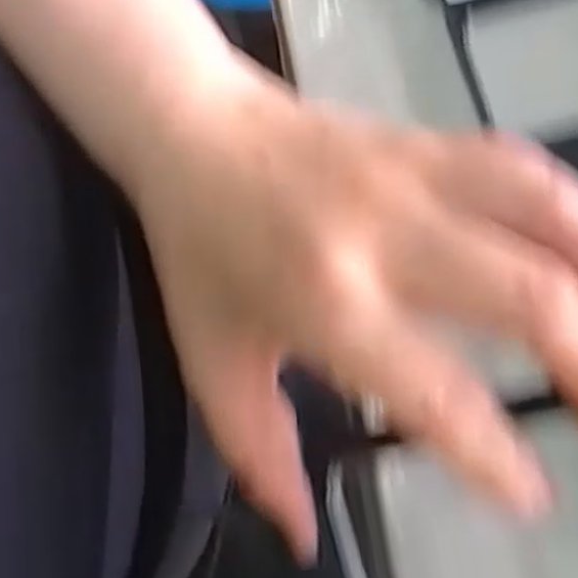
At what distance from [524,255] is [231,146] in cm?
7.6

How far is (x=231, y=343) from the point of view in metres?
0.21

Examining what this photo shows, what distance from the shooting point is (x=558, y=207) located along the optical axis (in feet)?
0.59

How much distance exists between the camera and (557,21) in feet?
0.95

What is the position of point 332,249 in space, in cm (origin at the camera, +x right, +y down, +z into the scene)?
(1.0, -1.0, 17.9)

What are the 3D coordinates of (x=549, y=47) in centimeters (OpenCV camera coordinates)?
(9.8, -9.1, 28.9)

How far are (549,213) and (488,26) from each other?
13.5 centimetres

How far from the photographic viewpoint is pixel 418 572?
288 mm

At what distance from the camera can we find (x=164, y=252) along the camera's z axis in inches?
8.55

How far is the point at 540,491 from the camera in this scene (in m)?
0.21

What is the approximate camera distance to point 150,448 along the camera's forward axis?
0.37 metres

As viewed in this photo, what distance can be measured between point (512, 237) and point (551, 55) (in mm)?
141

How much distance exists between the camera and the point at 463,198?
18.3 cm

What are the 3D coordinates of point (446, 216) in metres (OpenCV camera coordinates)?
(0.036, -0.017, 0.182)

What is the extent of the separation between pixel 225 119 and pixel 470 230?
7.1cm

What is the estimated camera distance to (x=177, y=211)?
0.689ft
